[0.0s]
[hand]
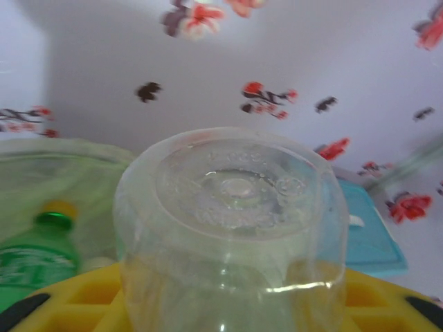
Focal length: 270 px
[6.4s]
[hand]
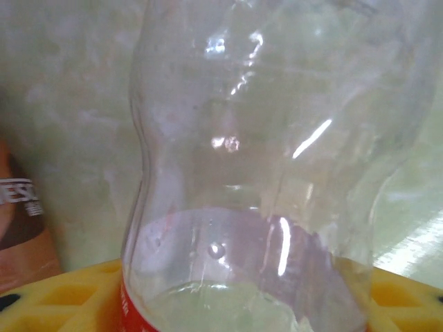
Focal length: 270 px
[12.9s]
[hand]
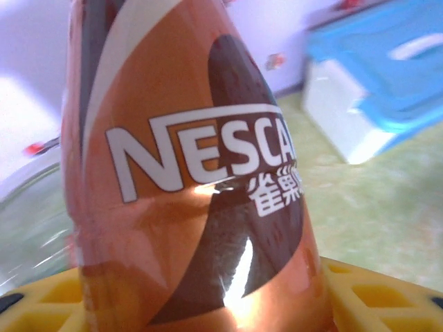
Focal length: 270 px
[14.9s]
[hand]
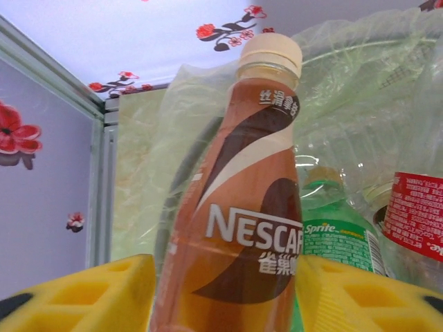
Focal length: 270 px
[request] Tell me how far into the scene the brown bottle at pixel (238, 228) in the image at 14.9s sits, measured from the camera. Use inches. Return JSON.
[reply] {"value_in": 3.5}
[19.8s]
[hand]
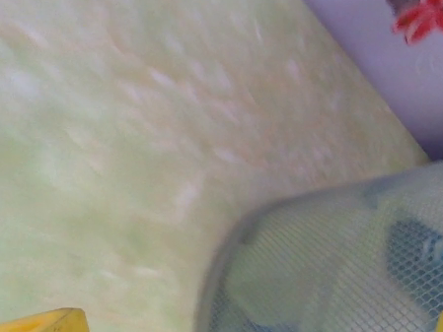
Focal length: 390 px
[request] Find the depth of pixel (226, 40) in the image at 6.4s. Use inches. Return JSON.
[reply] {"value_in": 5.5}
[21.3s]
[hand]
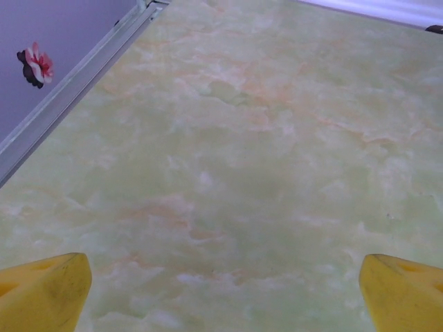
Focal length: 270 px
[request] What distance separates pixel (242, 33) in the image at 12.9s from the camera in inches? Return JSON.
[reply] {"value_in": 18.9}
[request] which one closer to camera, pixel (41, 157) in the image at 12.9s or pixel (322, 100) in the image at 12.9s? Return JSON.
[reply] {"value": "pixel (41, 157) in the image at 12.9s"}
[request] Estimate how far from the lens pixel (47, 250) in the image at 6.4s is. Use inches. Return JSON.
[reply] {"value_in": 5.4}
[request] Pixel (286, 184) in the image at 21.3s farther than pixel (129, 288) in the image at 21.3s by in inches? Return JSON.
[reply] {"value_in": 1.9}
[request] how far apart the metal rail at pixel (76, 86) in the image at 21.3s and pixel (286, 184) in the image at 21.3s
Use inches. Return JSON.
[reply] {"value_in": 9.5}
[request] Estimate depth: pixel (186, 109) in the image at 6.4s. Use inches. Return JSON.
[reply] {"value_in": 5.8}
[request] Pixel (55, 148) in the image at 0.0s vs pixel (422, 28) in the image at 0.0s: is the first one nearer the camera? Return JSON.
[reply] {"value": true}
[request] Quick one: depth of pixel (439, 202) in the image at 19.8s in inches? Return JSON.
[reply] {"value_in": 6.7}
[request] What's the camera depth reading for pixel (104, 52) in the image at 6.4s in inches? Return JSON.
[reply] {"value_in": 5.8}
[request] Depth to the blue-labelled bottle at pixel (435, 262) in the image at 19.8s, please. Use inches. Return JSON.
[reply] {"value_in": 6.1}
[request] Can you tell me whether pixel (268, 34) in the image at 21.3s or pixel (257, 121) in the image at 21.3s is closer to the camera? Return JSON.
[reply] {"value": "pixel (257, 121) in the image at 21.3s"}
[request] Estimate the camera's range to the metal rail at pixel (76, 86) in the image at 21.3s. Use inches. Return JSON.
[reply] {"value_in": 11.4}
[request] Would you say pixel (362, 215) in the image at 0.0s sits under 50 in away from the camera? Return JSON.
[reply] {"value": true}
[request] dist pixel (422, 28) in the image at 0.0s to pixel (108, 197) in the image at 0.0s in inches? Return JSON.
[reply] {"value_in": 21.0}
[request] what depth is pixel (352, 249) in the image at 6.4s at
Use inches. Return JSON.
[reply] {"value_in": 5.6}
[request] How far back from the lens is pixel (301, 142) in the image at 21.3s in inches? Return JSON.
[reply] {"value_in": 9.1}
